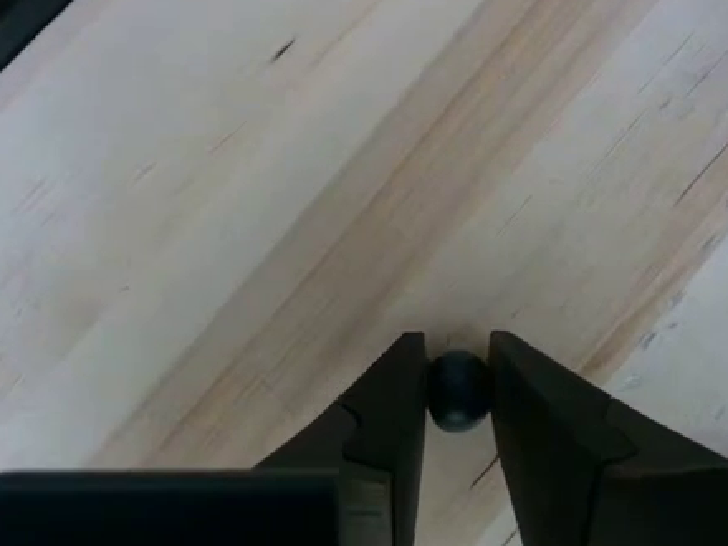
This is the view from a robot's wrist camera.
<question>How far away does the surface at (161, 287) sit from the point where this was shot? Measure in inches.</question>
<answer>Somewhere near 4.4 in.</answer>
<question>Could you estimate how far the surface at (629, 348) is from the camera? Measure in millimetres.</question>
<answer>Depth: 103 mm.</answer>
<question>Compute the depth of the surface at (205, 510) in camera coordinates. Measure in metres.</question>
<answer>I'd estimate 0.036 m.</answer>
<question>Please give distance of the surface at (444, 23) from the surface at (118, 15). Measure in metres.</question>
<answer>About 0.069 m, straight-line.</answer>
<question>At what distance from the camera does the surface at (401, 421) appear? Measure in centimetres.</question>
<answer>The depth is 6.8 cm.</answer>
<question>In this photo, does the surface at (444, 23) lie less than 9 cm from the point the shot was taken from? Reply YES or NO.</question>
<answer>NO</answer>
